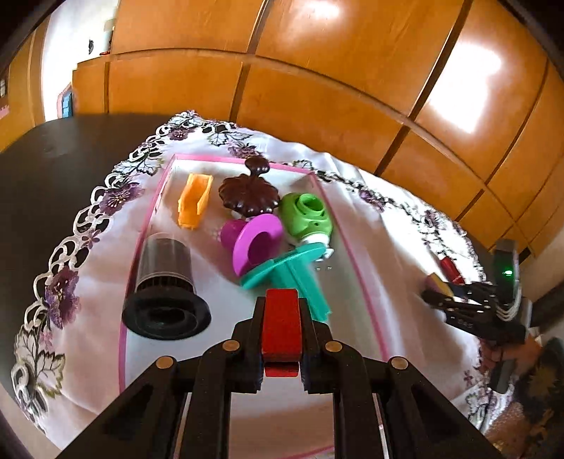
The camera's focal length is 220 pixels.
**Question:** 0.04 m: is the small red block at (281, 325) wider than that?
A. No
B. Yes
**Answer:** A

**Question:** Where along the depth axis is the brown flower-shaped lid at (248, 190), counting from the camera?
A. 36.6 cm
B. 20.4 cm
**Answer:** B

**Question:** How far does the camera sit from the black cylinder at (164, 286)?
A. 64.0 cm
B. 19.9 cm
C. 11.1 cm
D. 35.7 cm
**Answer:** C

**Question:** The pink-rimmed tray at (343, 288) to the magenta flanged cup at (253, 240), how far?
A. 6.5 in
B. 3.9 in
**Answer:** B

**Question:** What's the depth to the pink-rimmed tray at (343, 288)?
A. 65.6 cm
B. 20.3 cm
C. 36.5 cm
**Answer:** B

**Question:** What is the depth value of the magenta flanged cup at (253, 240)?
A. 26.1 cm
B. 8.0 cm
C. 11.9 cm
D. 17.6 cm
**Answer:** D

